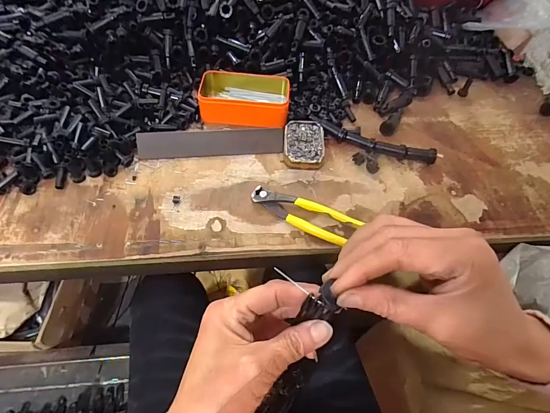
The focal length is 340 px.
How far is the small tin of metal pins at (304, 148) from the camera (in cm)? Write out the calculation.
Endpoints: (304, 121), (304, 169)
Physical size ≈ 7.6 cm
Size in the image = 169 - 121 = 48 px
Distance from the camera = focal length * physical size / size in the image = 340 * 7.6 / 48 = 53.8 cm
